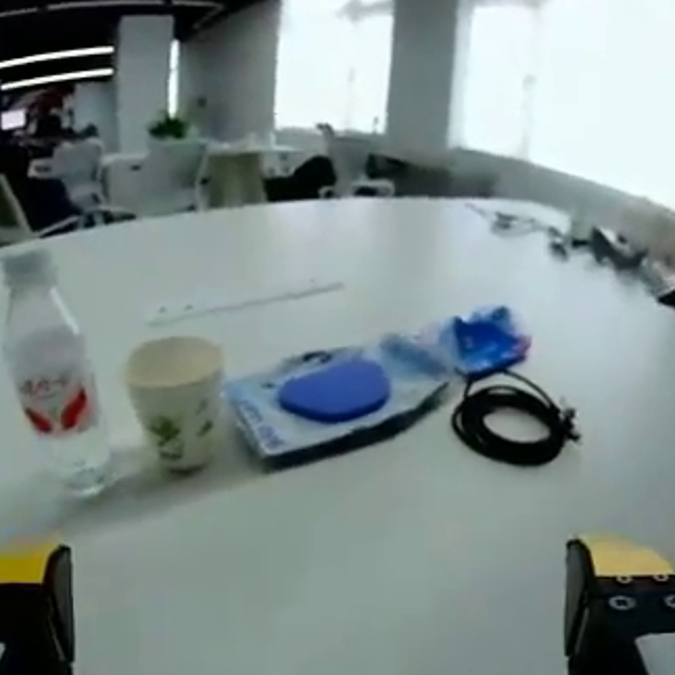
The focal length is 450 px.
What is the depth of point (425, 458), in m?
0.34
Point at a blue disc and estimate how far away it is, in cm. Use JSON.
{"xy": [337, 396], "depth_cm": 38.8}
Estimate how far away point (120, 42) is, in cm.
403.0
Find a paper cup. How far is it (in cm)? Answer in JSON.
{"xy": [176, 402], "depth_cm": 27.8}
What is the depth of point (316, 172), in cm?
248.5
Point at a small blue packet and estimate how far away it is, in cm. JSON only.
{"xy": [487, 339], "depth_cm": 50.1}
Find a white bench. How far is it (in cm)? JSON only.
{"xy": [324, 640], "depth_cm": 20.7}
